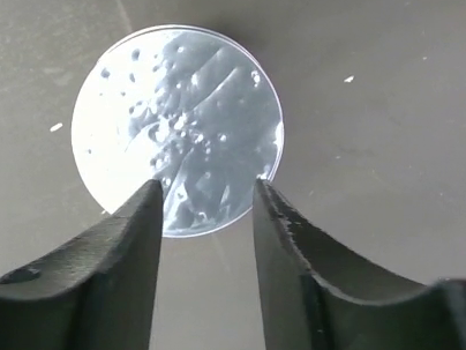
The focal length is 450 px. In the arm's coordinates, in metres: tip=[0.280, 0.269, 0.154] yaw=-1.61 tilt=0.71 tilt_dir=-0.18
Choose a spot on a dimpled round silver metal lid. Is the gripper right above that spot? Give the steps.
Dimpled round silver metal lid: pixel (179, 108)
Spot straight below the gripper: (198, 165)
Offset right in the picture ≈ -0.007 m
Offset up in the picture ≈ 0.024 m
Picture right, in the arm's axes = (cos(yaw), sin(yaw)) = (cos(-1.61), sin(-1.61)) = (-0.039, -0.999)
Picture up, in the arm's axes = (-sin(yaw), cos(yaw)) = (0.999, -0.039)
Move = offset right · picture right + offset up · picture up = -0.007 · (-0.039, -0.999) + 0.024 · (0.999, -0.039) = (0.024, 0.006) m
Target = tip + move = (0.280, 0.269) + (0.024, 0.006) = (0.304, 0.275) m
Distance to move = √(0.024² + 0.006²) = 0.025 m
Lined up (within 0.02 m)? 0.025 ≥ 0.02, so no
